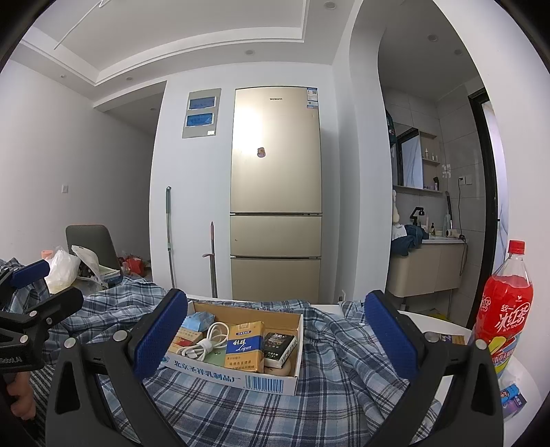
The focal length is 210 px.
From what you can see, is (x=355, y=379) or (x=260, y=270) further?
(x=260, y=270)

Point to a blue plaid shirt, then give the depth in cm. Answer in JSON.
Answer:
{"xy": [330, 395], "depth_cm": 20.8}

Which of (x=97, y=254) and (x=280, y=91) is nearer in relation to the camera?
(x=97, y=254)

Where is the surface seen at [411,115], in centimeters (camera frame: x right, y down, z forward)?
(139.2, -115.7, 157.0)

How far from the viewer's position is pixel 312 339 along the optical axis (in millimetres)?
359

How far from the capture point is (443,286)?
1.24 m

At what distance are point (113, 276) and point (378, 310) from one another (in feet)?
2.43

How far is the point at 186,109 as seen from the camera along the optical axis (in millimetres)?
1653

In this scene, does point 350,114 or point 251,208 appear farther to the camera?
point 350,114

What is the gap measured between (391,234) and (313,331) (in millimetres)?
1149

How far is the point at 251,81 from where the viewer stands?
1.62m

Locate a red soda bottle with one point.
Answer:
(505, 309)

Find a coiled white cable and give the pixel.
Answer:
(204, 342)

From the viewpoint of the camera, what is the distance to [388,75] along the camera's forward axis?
138.0 centimetres

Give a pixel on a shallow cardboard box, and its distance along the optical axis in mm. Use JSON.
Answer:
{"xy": [240, 376], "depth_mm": 220}

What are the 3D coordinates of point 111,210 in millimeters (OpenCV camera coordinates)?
(-2385, -285, 2412)

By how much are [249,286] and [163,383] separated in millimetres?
1022

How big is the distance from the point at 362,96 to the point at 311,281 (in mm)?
1307

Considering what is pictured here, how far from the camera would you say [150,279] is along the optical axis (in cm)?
256.0

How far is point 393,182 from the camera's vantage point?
5.494 ft

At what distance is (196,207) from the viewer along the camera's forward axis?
1.72 m
